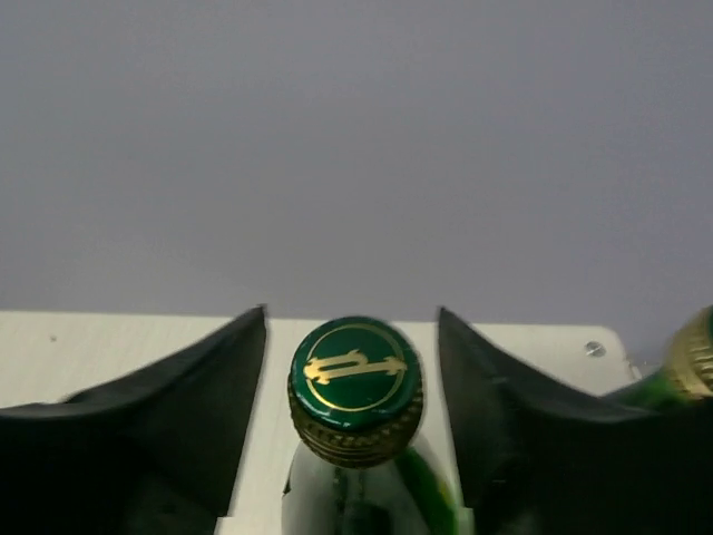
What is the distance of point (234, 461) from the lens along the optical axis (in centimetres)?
11.7

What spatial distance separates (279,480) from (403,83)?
22.1 centimetres

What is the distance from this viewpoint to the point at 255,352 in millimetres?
137

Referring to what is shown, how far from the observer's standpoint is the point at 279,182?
0.24 m

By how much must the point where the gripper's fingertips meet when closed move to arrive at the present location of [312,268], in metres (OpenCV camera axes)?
(-0.030, -0.017, 0.140)

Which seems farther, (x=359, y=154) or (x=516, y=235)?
(x=516, y=235)

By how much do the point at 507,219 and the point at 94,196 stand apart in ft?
0.80

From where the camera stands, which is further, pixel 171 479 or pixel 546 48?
pixel 546 48

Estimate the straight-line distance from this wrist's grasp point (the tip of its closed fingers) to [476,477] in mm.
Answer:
67

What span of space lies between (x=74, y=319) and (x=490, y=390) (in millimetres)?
344

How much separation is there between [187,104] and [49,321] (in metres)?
0.22

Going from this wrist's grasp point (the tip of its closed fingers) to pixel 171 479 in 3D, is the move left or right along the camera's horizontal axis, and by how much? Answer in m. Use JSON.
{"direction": "left", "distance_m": 0.031}

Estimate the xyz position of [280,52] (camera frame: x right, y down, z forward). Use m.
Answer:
(-0.039, -0.096, 0.197)

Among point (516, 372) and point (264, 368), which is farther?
point (264, 368)

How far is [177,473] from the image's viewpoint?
83 millimetres

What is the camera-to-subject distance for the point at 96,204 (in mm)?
262

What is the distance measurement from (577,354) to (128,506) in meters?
0.29

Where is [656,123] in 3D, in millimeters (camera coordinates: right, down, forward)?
(141, -69, 210)

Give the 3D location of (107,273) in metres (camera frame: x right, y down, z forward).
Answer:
(-0.180, 0.006, 0.303)

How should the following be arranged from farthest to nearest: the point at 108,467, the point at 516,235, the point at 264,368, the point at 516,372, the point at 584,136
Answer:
the point at 264,368
the point at 516,235
the point at 584,136
the point at 516,372
the point at 108,467

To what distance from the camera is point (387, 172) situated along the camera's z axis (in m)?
0.24

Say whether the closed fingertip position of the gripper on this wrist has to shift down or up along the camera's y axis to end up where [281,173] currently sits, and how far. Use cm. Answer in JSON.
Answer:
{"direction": "up", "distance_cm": 6.9}

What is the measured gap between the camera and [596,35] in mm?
185

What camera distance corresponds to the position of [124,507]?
0.07 meters

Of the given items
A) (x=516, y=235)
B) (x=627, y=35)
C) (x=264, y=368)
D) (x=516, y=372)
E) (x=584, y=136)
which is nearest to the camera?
(x=516, y=372)

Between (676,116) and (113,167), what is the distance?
29.3 centimetres

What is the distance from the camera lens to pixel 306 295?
30.8 cm
